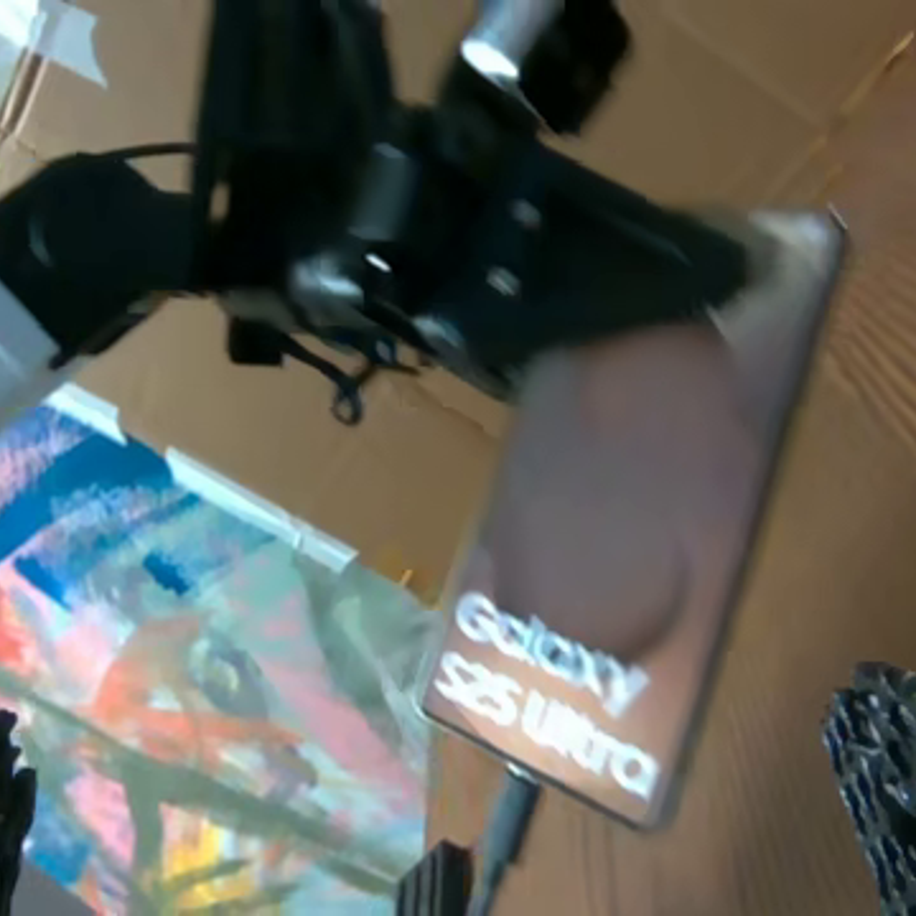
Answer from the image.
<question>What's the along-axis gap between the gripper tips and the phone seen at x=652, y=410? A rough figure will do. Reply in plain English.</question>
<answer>Roughly 130 millimeters ahead of the tips.</answer>
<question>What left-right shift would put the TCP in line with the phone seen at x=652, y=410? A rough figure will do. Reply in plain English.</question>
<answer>It comes to 67 millimeters right.</answer>
